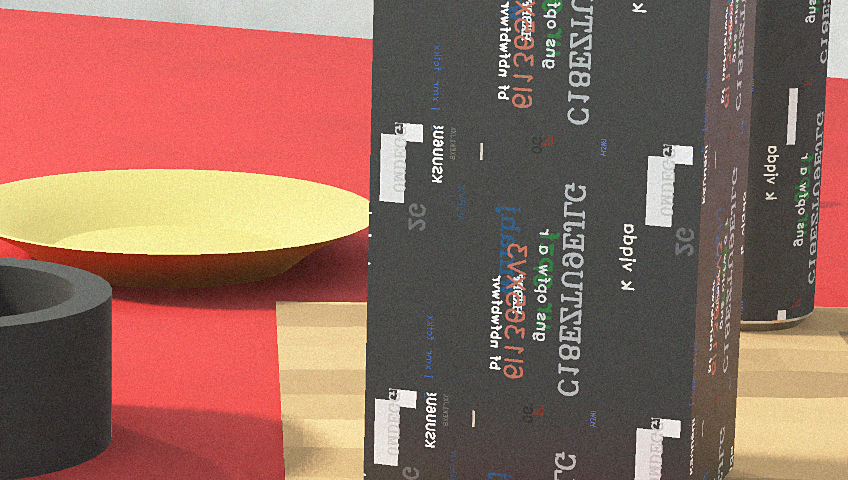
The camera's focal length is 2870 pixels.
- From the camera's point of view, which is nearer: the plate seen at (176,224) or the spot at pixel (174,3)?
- The plate seen at (176,224) is nearer.
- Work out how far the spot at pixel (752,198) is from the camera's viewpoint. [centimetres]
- It's roughly 104.8 cm from the lens.
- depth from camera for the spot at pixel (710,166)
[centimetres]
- The depth is 81.7 cm.
